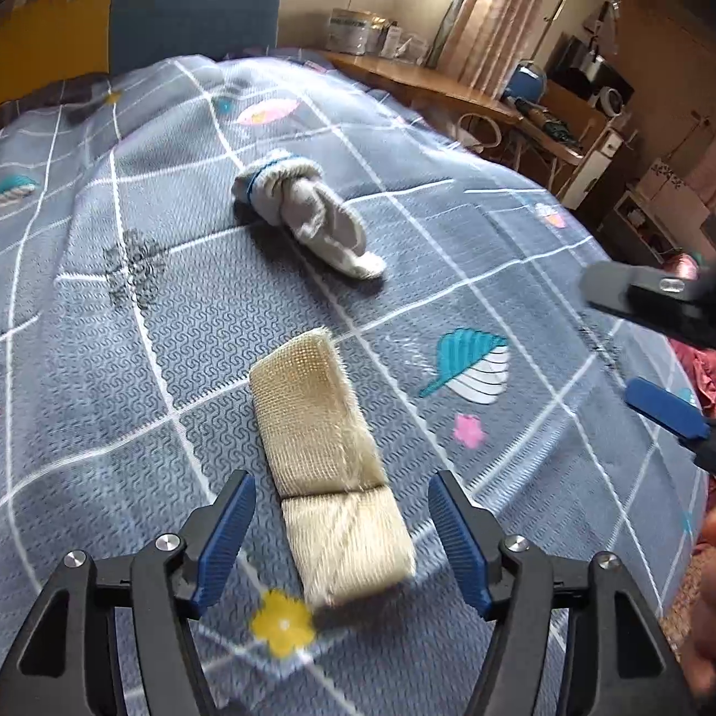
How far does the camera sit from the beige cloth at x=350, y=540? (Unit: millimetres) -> Maybe 114 millimetres.
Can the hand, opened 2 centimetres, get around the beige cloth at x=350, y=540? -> No.
